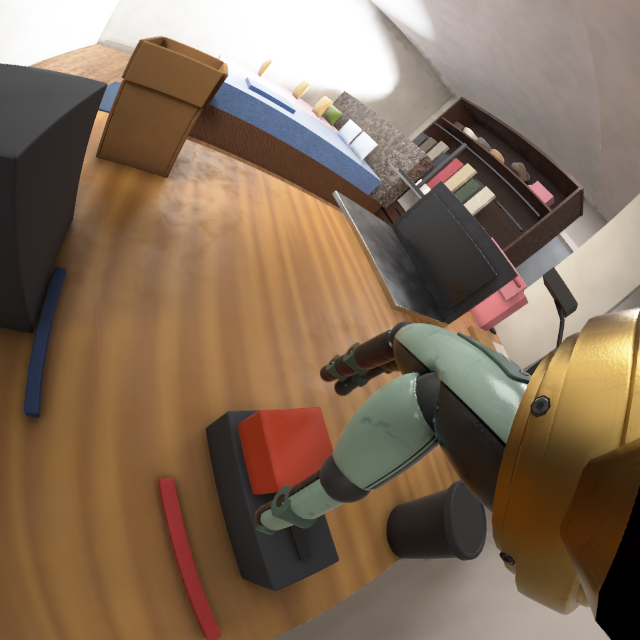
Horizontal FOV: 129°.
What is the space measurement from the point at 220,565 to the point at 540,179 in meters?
4.119

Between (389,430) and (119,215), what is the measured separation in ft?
1.121

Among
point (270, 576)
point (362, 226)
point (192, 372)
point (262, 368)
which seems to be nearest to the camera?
point (270, 576)

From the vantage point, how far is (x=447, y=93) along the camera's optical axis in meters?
4.476

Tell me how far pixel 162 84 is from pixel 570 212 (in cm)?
350.0

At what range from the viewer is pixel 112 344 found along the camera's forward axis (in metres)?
0.189

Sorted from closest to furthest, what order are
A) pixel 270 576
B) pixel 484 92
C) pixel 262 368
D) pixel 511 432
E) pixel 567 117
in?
pixel 511 432 < pixel 270 576 < pixel 262 368 < pixel 567 117 < pixel 484 92

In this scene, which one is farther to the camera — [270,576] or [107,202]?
[107,202]

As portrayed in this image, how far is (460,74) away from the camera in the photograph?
3.238 meters

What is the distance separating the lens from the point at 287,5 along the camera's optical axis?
2.531 metres

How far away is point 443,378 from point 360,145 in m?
3.656

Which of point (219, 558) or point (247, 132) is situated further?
point (247, 132)

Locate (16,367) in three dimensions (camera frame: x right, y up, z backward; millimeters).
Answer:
(-220, -34, -119)

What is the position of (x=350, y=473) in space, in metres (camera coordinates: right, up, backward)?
(0.009, -0.046, -0.076)

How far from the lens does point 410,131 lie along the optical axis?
17.419 ft

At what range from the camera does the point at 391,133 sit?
3232 millimetres

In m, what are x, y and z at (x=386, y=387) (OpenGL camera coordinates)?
(0.019, -0.020, -0.080)

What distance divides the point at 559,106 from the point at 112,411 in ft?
13.435

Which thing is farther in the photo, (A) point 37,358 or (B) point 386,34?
(B) point 386,34

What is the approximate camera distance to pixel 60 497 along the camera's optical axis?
102mm

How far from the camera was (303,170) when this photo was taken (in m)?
2.697

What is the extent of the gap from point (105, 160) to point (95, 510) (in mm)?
410

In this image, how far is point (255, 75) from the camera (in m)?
3.005
